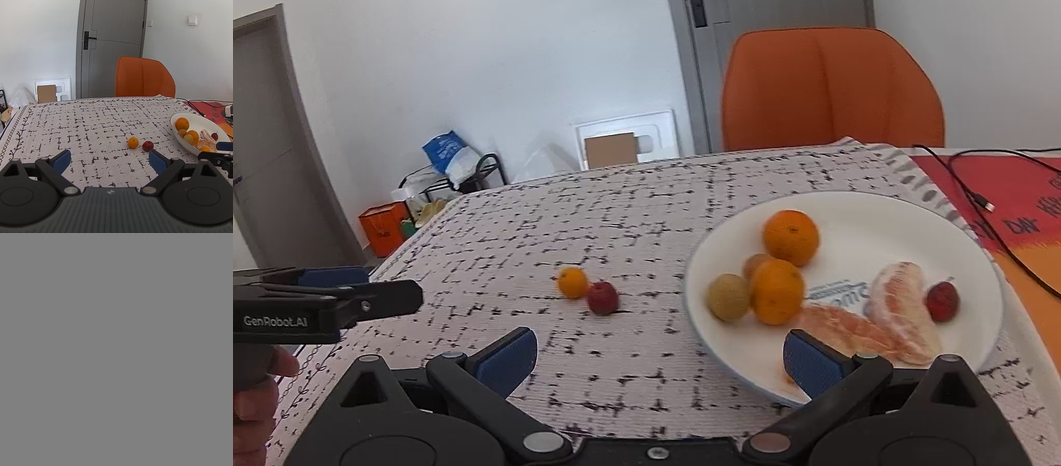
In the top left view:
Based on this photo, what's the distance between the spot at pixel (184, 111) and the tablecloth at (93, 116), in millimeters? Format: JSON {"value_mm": 362}
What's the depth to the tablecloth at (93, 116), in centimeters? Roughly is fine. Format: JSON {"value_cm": 39}
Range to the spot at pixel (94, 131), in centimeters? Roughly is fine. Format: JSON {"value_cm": 33}
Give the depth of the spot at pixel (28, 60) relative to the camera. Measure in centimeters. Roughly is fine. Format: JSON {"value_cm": 125}
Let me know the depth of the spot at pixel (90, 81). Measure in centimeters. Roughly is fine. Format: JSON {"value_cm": 166}
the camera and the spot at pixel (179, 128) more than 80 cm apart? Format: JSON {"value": false}
